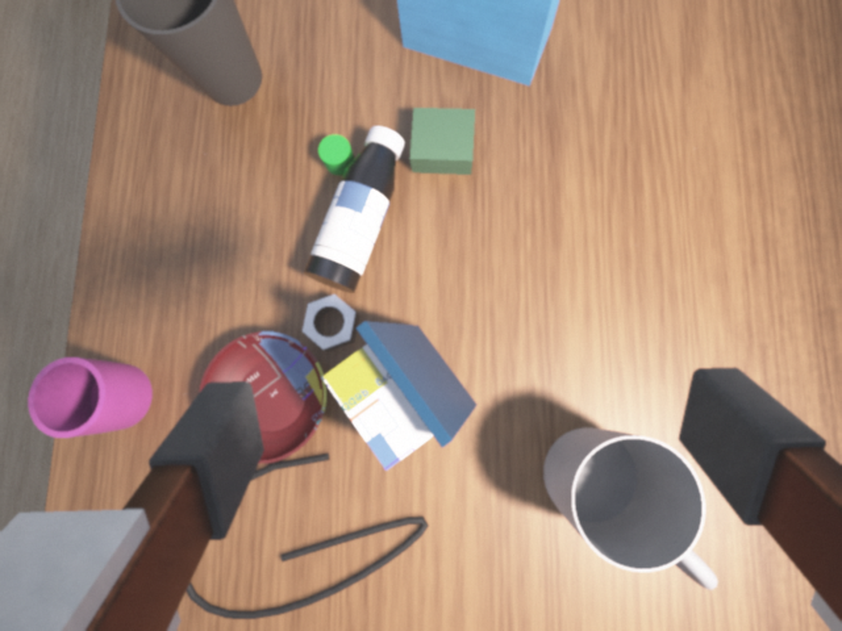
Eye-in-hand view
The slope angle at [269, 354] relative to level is 35°.
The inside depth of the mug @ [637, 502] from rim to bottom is 9.4 cm.
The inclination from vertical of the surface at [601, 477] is 90°.
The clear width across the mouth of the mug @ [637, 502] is 7.2 cm.
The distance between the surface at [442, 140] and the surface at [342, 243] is 12.0 cm.
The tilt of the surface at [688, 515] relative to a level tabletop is 90°.
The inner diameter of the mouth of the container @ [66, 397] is 4.9 cm.
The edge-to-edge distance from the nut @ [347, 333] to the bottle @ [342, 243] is 0.7 cm.
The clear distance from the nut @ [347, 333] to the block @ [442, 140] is 12.5 cm.
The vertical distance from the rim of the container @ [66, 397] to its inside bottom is 5.4 cm.
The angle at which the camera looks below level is 80°.
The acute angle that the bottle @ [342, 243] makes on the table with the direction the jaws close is 68°.
